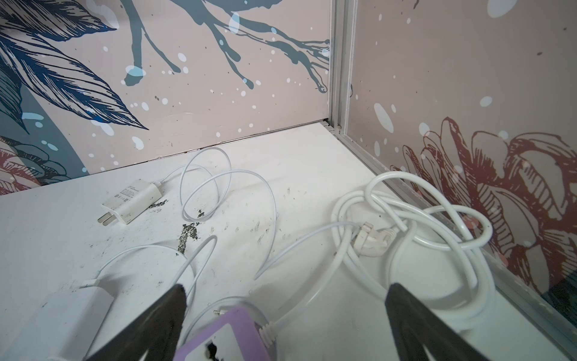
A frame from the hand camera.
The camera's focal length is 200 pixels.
Straight-line distance from the fingertips of the gripper to the plug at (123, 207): greater than 0.72 meters?
(a) Yes (b) No
(b) No
Horizontal position check: is the plug right or left of the purple power strip in the image?
(a) right (b) left
(b) left
To get to the purple power strip, does the plug need to travel up or down in the frame?
(a) up (b) down
(b) down
Would a robot that picked up the purple power strip and carried it to the plug need to move it farther from the camera or closer to the camera?
(a) farther (b) closer
(a) farther
